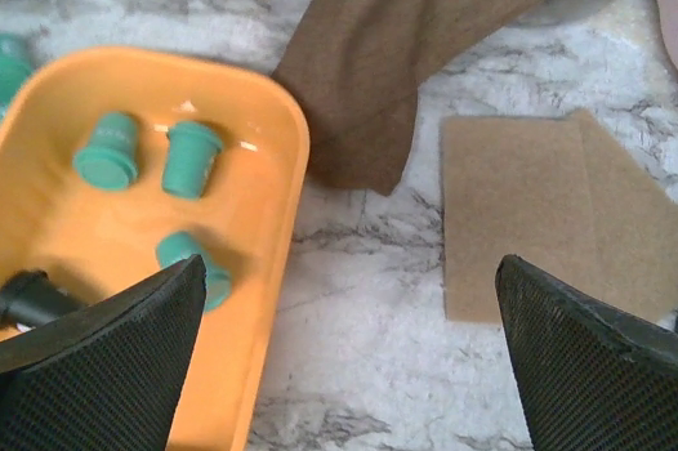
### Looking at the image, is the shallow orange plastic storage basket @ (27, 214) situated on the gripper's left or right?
Left.

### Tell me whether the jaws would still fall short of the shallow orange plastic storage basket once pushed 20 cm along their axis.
No.

